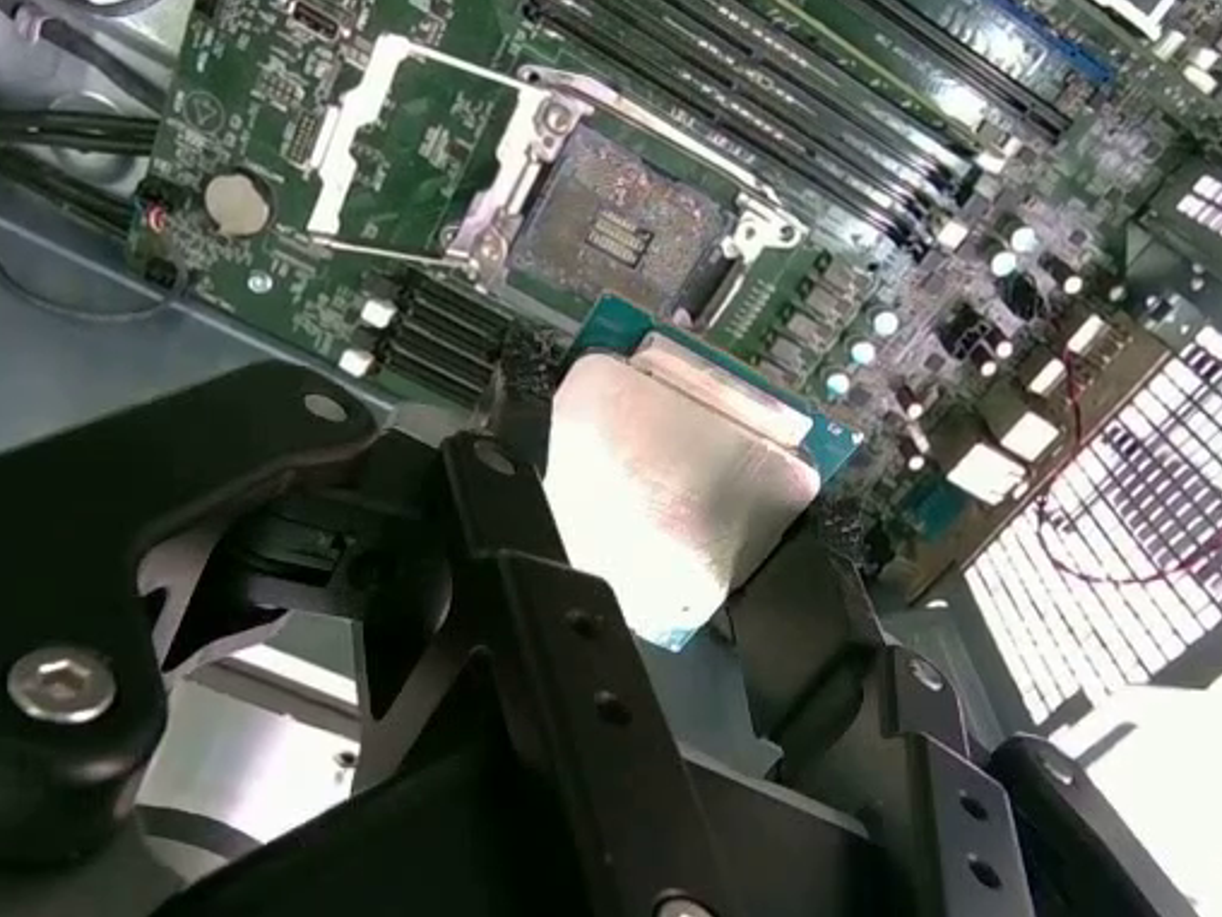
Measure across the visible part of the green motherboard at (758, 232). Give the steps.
Real size ≈ 32.6 cm
Edges: (135, 232), (1124, 232)
Apparent size = 1124 − 135 = 989 px
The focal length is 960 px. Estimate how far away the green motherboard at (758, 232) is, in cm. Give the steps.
Depth = focal length × real size / apparent size = 960 × 32.6 / 989 = 31.6 cm
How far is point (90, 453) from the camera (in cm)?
8.0
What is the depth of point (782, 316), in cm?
32.9
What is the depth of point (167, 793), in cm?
37.6
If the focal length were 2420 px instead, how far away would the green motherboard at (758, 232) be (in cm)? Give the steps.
Depth = focal length × real size / apparent size = 2420 × 32.6 / 989 = 79.8 cm
